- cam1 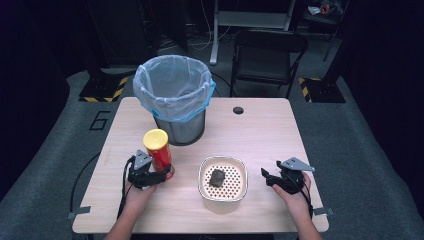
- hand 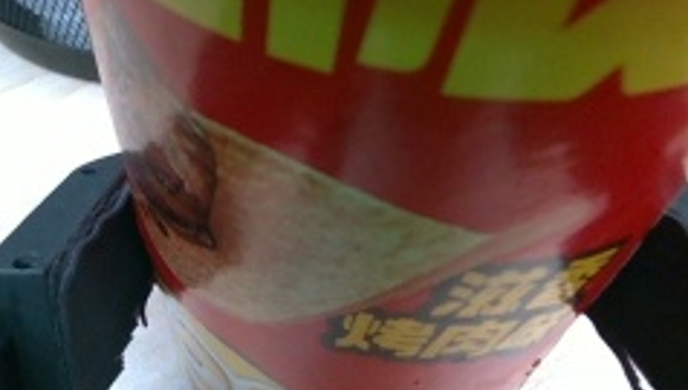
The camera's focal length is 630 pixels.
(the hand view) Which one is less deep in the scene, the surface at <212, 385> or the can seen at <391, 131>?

The can seen at <391, 131>, I think.

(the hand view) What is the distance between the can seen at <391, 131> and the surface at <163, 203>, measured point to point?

Just about 2.8 centimeters.

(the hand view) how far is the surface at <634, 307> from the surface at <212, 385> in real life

I'd say 5.9 centimeters.

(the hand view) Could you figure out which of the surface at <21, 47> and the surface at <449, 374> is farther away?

The farther one is the surface at <21, 47>.

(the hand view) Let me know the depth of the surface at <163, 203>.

I'd estimate 6.1 centimeters.

